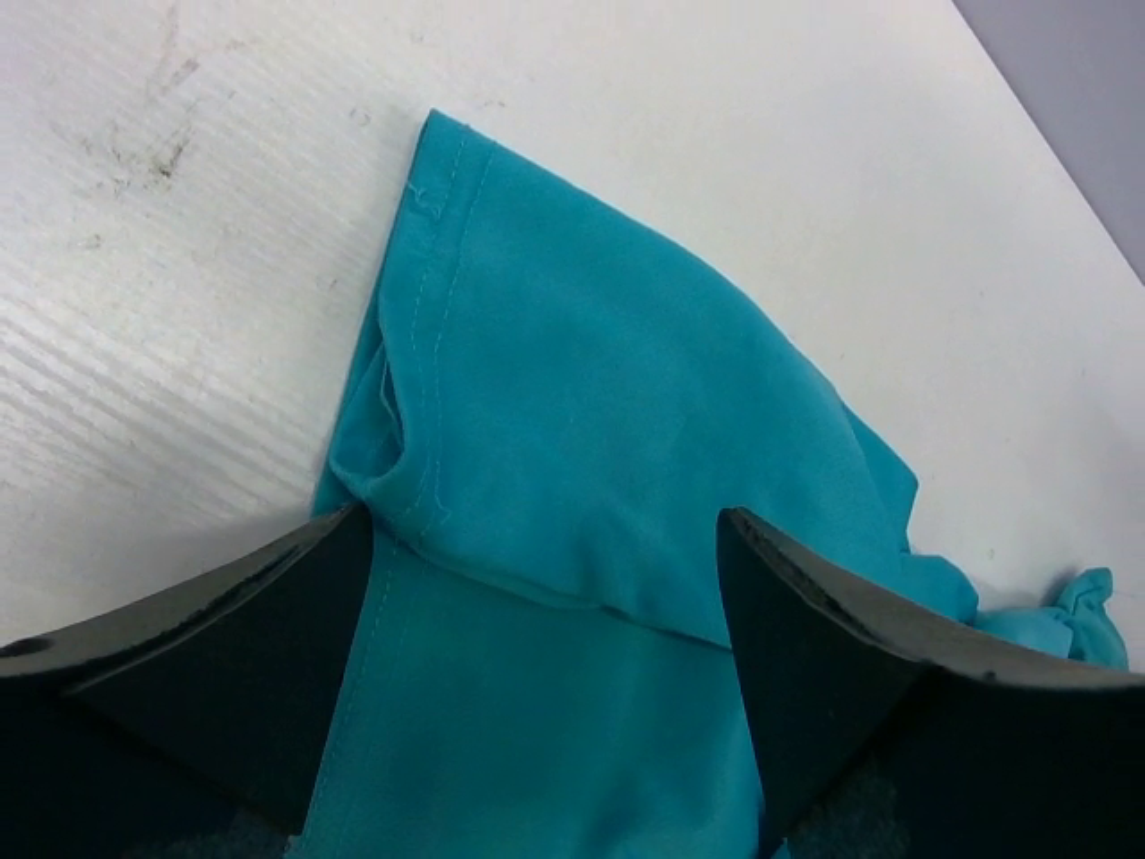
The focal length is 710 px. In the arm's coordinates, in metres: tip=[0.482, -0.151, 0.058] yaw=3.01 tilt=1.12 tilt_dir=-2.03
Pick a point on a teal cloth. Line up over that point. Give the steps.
Teal cloth: at (566, 392)
Spot straight below the gripper: (489, 520)
Offset right in the image ≈ 0.021 m
Offset up in the image ≈ 0.034 m
Image right, in the arm's axes = (cos(yaw), sin(yaw)) = (cos(3.01), sin(3.01)) = (-0.991, 0.131)
Image up, in the arm's axes = (-sin(yaw), cos(yaw)) = (-0.131, -0.991)
Move = offset right × image right + offset up × image up = 0.021 × (-0.991, 0.131) + 0.034 × (-0.131, -0.991) = (-0.025, -0.031) m
New position = tip + move = (0.482, -0.151) + (-0.025, -0.031) = (0.457, -0.182) m
Distance to move = √((-0.025)² + (-0.031)²) = 0.040 m
Lined up before the move (within 0.02 m)? 0.040 ≥ 0.02, so no
